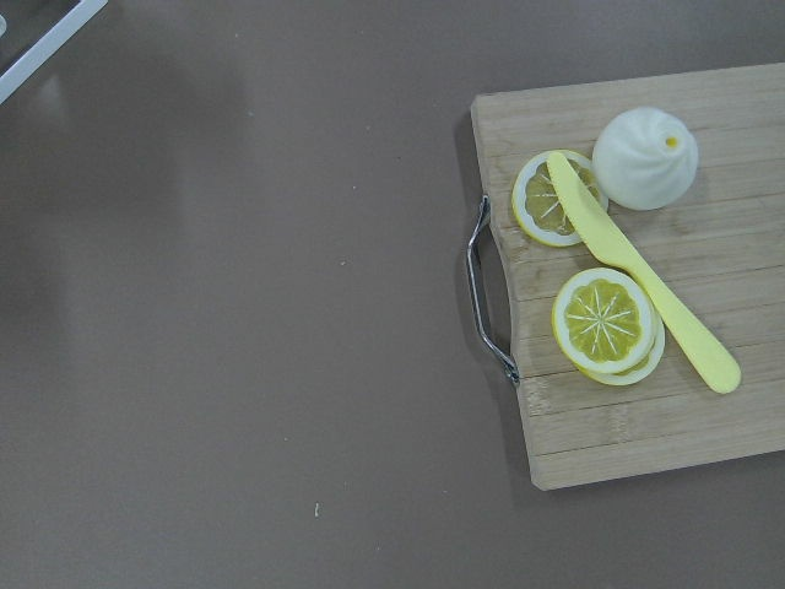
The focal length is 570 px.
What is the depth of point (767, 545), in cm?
34.2
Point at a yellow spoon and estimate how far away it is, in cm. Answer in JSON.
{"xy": [639, 270], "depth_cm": 33.3}
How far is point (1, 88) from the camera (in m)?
0.345
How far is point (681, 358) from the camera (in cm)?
33.8
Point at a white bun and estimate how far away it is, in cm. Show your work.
Position in the image: (647, 158)
Endpoints: (593, 158), (698, 158)
Span in pixels = 698 - 593 = 105 px
Physical span ≈ 5.7 cm
Distance = focal length · physical span / span in pixels = 570 · 5.7 / 105 = 30.9 cm
